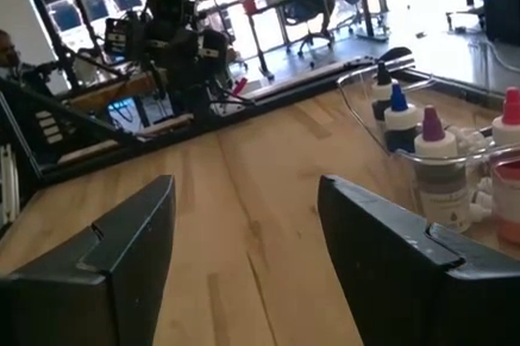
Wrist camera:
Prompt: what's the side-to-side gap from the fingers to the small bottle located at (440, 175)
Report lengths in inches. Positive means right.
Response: +6.0

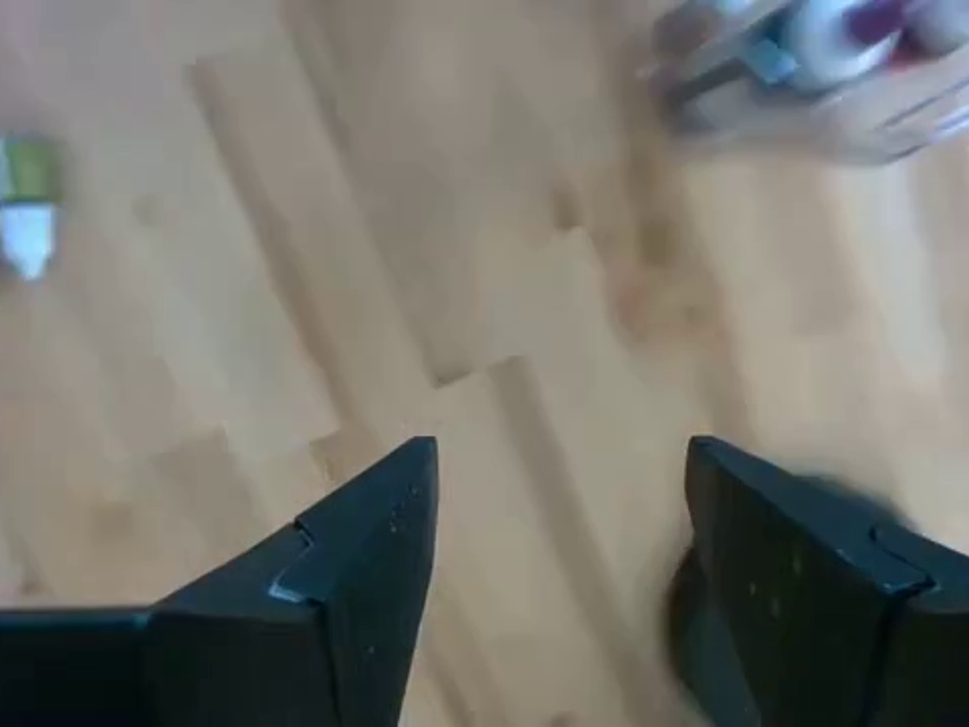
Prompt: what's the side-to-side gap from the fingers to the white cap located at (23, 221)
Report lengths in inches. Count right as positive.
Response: -7.2

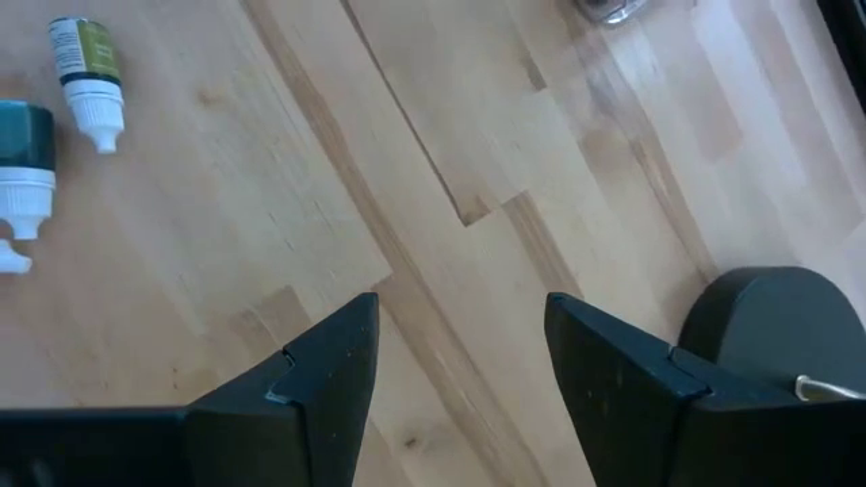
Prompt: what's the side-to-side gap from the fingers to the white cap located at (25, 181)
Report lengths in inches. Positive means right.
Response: -6.0

